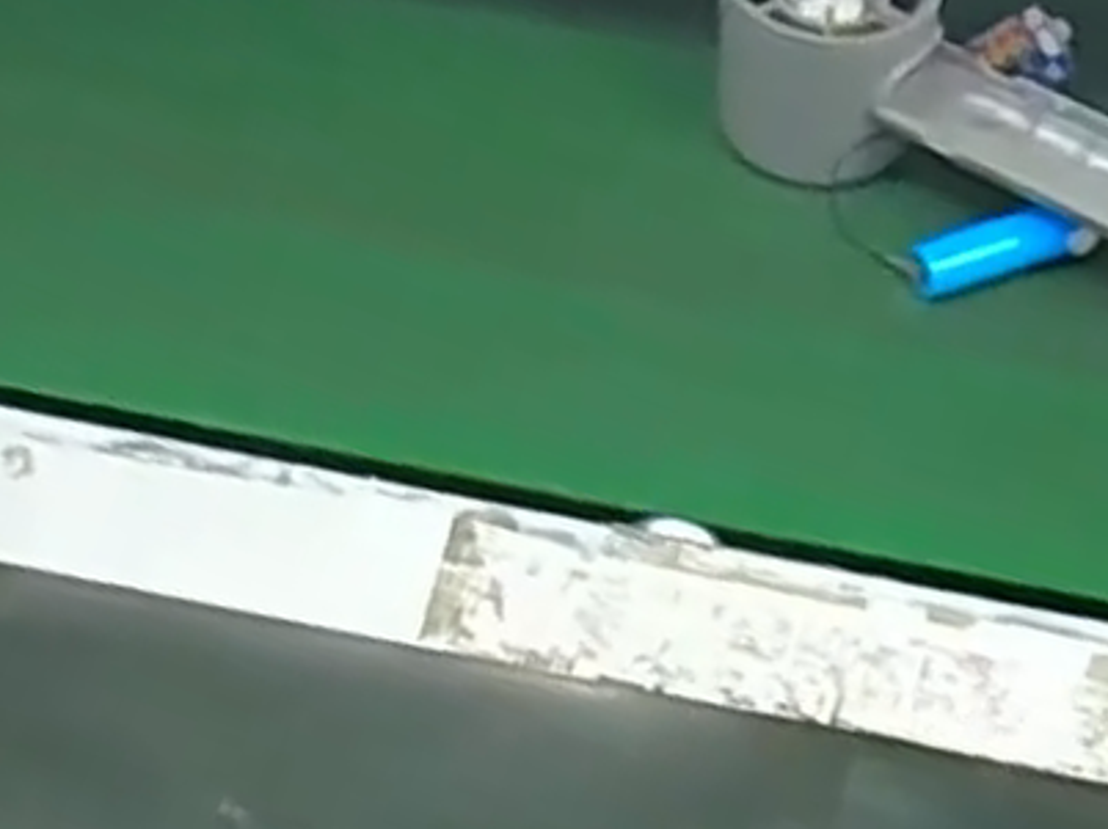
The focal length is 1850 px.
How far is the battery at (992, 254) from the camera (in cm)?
48.8
